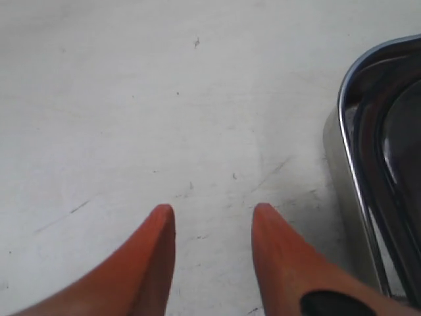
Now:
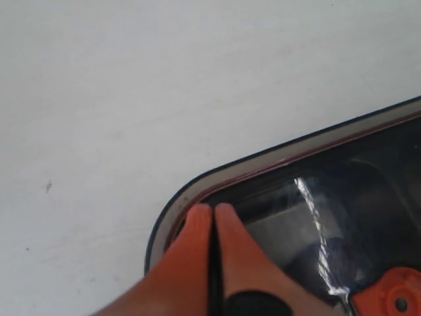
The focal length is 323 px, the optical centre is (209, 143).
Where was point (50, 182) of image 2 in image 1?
[196, 40]
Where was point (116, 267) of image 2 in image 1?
[251, 121]
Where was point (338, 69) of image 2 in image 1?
out of view
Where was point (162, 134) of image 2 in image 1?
[301, 11]
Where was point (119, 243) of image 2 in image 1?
[255, 102]
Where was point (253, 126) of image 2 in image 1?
[394, 15]
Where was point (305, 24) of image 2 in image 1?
out of view
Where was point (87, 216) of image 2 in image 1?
[228, 75]
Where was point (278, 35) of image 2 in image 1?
out of view
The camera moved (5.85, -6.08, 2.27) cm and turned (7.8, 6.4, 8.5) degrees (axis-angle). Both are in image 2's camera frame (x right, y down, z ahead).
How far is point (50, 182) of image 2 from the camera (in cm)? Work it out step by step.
In image 1: (196, 40)
Lens distortion: small
With the camera's turn undone = (196, 40) rotated by (-7.8, -6.4, -8.5) degrees = (149, 91)
Shift in x = 149 − 50 = 99 px
Pixels from centre = 149 − 209 = -60 px
Depth = (focal length × move right − pixels from centre × move ahead) ÷ shift = (323 × 5.85 − (-60) × 2.27) ÷ 99 = (1889.55 − (-136.2)) ÷ 99 = 2025.75 ÷ 99 = 20.5 cm
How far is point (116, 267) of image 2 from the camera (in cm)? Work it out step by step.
In image 1: (251, 121)
Lens distortion: small
With the camera's turn undone = (251, 121) rotated by (-7.8, -6.4, -8.5) degrees = (214, 162)
Shift in y = 162 − 267 = -105 px
Pixels from centre = 162 − 143 = 19 px
Depth = (focal length × move down − pixels from centre × move ahead) ÷ shift = (323 × (-6.08) − 19 × 2.27) ÷ (-105) = (-1963.84 − 43.13) ÷ (-105) = -2006.97 ÷ (-105) = 19.1 cm
